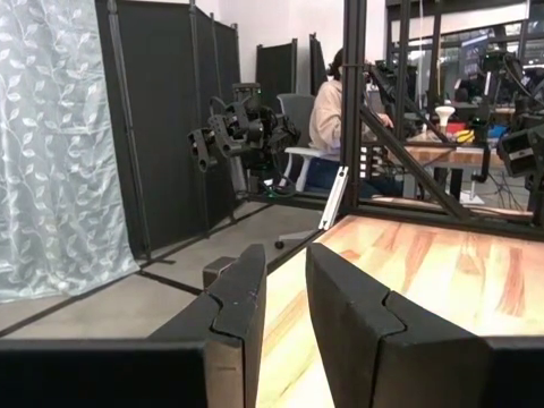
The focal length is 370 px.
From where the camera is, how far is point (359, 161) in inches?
31.30

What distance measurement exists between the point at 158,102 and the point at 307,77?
1.804 metres

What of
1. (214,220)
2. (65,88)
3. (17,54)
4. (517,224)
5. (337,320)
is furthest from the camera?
(214,220)

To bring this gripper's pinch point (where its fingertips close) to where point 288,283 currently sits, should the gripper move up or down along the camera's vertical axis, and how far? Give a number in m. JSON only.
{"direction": "down", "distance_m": 0.097}

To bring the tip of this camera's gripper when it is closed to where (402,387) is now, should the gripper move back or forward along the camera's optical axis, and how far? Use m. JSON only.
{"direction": "back", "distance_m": 0.055}

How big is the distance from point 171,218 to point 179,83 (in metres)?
1.008

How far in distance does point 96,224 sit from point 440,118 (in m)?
2.303

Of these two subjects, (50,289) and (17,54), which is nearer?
(17,54)

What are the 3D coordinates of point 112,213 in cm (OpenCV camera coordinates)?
(-105.4, 6.3, 240.4)

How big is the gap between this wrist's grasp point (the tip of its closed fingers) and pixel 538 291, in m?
0.521

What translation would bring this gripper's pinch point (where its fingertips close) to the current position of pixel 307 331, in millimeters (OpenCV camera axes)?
(34, 129, 318)

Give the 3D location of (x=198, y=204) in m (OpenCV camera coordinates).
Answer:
(-0.595, 0.004, 2.990)

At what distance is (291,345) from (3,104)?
213.3 centimetres

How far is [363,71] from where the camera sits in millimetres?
742

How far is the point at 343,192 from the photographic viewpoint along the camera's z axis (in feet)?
2.676

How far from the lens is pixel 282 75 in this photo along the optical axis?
3.620m

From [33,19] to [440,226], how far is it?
2207 mm

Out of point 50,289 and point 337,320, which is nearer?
point 337,320

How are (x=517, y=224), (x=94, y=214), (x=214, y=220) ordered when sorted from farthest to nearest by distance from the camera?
(x=214, y=220)
(x=94, y=214)
(x=517, y=224)

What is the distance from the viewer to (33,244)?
2.085 meters

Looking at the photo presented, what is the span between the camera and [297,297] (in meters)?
0.500

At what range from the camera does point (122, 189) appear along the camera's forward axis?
2.470 metres

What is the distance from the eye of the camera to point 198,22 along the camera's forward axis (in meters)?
2.784

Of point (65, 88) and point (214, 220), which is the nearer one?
point (65, 88)

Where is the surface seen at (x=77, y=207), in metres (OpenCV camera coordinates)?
(-1.199, 0.024, 2.227)

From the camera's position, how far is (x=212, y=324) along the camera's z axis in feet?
0.204

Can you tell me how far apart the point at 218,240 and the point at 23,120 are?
1.589 metres
